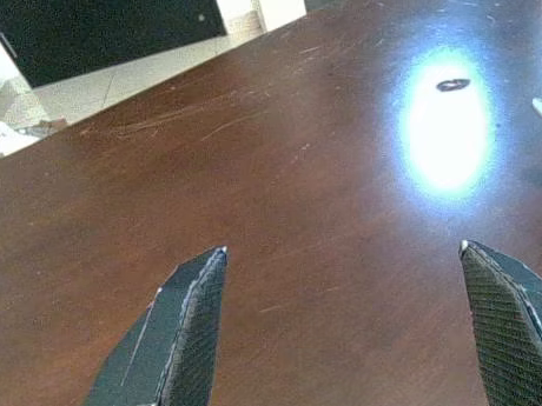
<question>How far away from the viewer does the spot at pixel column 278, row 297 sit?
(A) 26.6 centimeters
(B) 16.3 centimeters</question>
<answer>A</answer>
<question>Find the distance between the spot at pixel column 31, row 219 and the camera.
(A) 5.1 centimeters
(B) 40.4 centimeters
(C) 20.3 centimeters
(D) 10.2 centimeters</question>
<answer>B</answer>
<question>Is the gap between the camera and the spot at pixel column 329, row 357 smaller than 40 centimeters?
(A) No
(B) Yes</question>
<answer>B</answer>
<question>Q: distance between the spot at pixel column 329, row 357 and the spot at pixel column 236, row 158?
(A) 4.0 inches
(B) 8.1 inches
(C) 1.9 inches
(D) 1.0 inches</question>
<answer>B</answer>
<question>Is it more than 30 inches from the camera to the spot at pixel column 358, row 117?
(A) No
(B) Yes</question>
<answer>A</answer>
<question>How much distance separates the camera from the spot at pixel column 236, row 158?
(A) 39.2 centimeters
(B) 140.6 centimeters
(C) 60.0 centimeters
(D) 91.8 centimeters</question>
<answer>A</answer>
